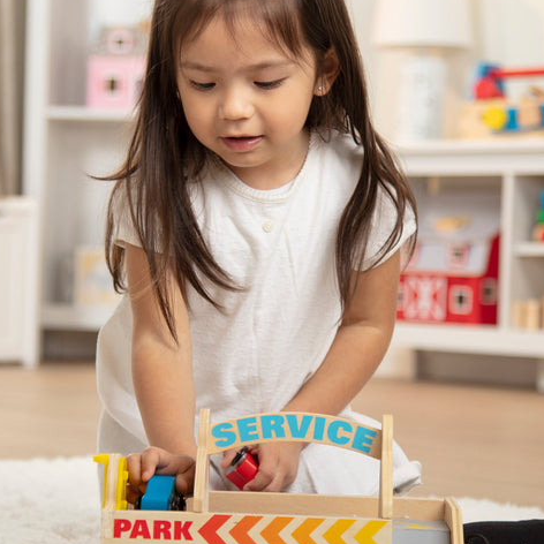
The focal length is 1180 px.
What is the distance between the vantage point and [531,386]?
294 centimetres

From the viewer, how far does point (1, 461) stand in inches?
58.0

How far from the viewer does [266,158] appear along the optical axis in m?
0.94

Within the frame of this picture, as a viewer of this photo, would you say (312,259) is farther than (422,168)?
No

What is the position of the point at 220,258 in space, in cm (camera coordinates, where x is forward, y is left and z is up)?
(100, 4, 1)

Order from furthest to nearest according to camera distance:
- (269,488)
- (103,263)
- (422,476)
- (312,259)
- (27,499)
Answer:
(103,263) → (422,476) → (27,499) → (312,259) → (269,488)

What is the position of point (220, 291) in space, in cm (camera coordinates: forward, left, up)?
(101, 4, -2)

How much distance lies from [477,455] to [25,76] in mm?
2285

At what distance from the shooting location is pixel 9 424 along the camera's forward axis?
1.92 metres

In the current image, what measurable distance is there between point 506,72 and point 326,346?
2.02 meters

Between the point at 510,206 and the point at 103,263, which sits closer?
the point at 510,206

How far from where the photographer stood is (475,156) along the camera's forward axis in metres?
2.78

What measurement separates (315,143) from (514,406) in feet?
4.89

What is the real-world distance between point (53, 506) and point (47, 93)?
2208 millimetres

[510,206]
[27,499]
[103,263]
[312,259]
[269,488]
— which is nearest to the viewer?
[269,488]

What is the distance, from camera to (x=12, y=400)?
227cm

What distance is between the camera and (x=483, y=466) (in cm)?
156

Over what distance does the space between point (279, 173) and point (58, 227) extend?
252 centimetres

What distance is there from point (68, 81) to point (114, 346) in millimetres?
2488

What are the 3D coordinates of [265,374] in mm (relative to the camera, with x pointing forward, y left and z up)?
(1020, 5, -88)

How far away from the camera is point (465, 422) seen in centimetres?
208

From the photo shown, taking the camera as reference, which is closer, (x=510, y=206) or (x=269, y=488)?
(x=269, y=488)

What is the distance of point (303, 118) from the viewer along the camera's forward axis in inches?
36.8
